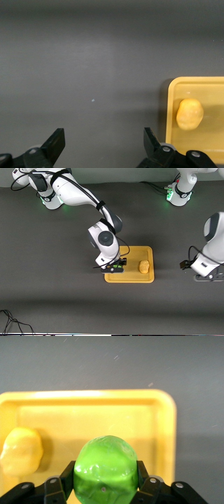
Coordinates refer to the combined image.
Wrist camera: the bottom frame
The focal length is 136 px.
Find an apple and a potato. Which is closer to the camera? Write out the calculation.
Apple: at (105, 471), depth: about 12.1 cm
Potato: at (21, 449), depth: about 22.7 cm
Depths: 12.1 < 22.7
Closer to the camera: apple
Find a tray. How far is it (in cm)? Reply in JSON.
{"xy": [105, 414], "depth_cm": 25.6}
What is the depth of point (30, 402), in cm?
26.4
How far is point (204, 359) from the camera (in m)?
0.233
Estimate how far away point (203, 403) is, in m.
0.237
